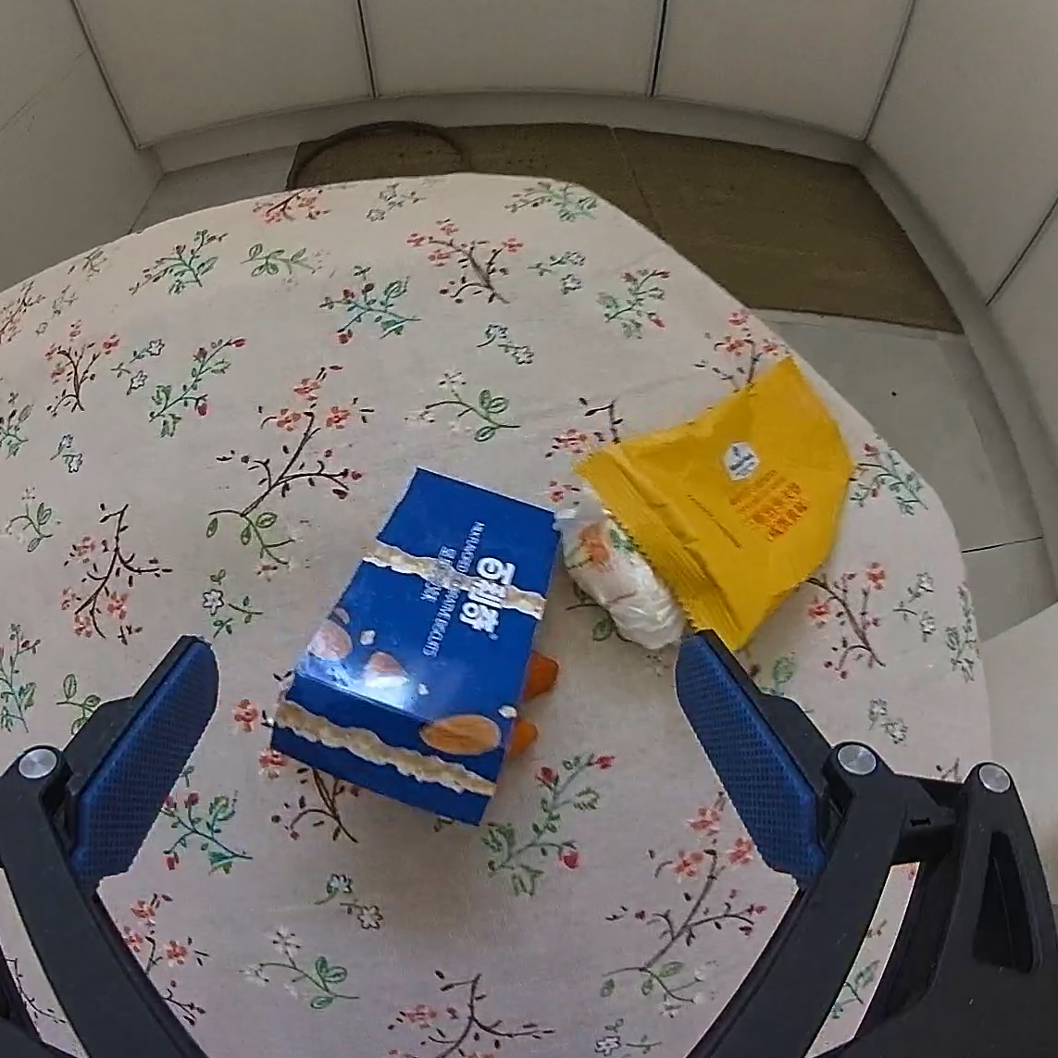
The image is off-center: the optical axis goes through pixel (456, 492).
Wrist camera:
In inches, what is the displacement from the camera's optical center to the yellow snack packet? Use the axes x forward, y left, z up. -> [7.2, -3.8, -0.2]
